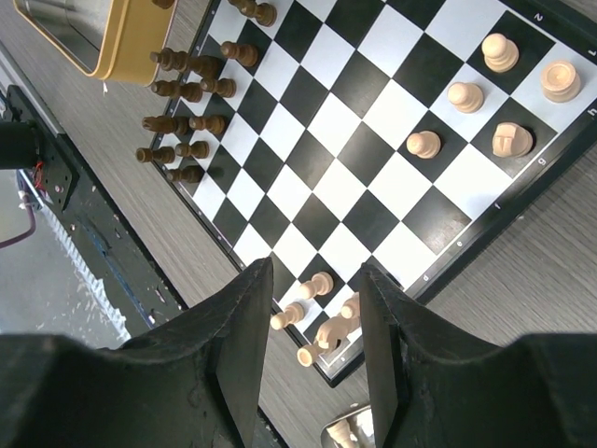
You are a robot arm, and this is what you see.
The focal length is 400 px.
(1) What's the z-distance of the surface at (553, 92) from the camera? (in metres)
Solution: 0.176 metres.
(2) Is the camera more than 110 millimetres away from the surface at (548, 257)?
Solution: Yes.
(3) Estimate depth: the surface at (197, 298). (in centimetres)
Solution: 42.2 centimetres.
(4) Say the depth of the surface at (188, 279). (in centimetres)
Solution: 42.6 centimetres.
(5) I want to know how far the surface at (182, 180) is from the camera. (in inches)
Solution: 14.1 inches.
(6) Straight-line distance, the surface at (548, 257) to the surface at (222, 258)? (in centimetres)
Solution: 27.4 centimetres.
